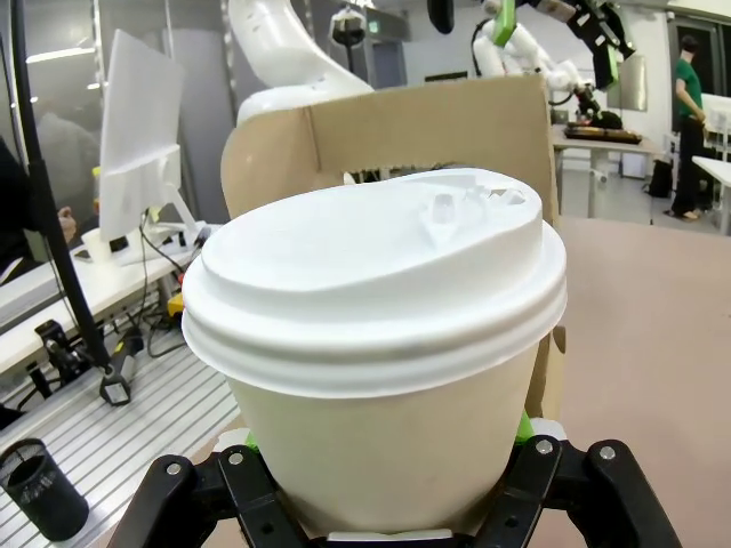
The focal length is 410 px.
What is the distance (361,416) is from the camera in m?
0.066

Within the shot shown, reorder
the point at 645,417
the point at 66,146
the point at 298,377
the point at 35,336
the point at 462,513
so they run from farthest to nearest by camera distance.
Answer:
1. the point at 66,146
2. the point at 35,336
3. the point at 645,417
4. the point at 462,513
5. the point at 298,377

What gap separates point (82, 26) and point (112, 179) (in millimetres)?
2727

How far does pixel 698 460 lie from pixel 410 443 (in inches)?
10.69

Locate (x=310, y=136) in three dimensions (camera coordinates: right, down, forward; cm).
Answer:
(-1.9, -5.1, 13.6)

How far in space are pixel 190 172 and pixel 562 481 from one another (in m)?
3.587

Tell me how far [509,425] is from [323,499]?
0.044m

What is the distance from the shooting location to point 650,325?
1.161ft

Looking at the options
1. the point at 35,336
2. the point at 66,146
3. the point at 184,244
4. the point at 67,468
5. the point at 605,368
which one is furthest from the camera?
the point at 66,146

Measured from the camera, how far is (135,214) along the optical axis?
0.701 meters

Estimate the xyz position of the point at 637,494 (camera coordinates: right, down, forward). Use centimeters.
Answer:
(6.2, 4.8, 7.1)

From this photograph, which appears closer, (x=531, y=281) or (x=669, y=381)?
(x=531, y=281)

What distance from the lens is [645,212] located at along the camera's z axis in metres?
3.444

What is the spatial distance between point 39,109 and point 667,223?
5.164 metres

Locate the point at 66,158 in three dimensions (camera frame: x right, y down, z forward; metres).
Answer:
(-2.055, -0.867, 2.243)

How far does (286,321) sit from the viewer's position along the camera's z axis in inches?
2.52

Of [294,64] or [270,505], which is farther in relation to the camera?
[294,64]

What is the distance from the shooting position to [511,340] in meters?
0.064

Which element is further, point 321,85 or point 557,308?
point 321,85

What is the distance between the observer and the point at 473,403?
7.0 centimetres

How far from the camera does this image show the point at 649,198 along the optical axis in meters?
3.940

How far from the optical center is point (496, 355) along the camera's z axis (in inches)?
2.48

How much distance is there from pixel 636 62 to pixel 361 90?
19.151 feet
